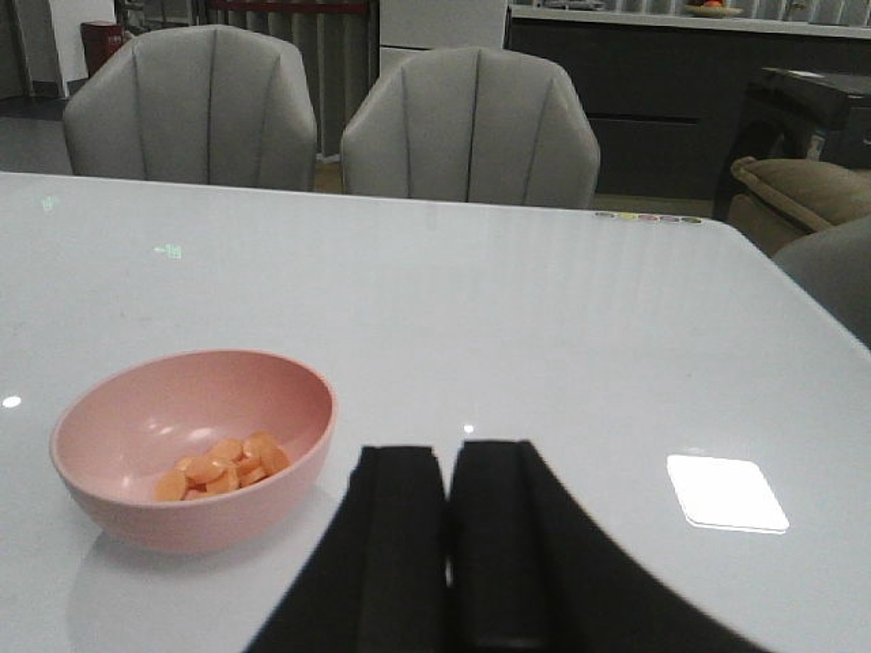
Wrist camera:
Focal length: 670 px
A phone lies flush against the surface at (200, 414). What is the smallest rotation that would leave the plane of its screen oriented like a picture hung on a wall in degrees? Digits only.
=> 25
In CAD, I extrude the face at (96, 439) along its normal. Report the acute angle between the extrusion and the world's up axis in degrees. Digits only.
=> 53
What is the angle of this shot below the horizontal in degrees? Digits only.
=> 27
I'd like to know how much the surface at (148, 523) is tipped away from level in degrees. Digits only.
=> 76
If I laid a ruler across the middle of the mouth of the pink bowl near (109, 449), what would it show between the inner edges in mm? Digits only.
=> 126
